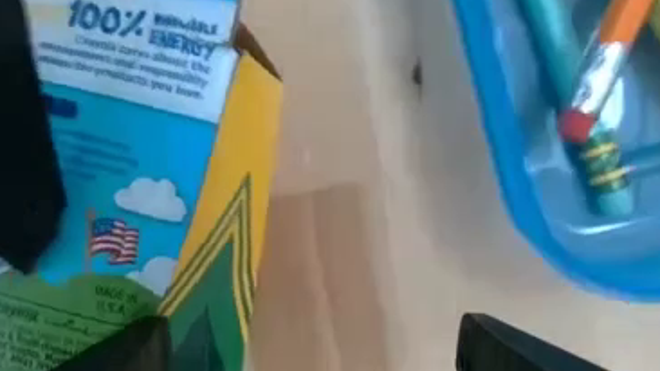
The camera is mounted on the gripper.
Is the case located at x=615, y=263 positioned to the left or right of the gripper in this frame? Right.
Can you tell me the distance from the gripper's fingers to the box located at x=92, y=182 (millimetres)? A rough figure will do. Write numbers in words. Forty-nine millimetres.
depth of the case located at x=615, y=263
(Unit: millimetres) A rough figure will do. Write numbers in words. One hundred forty-four millimetres.
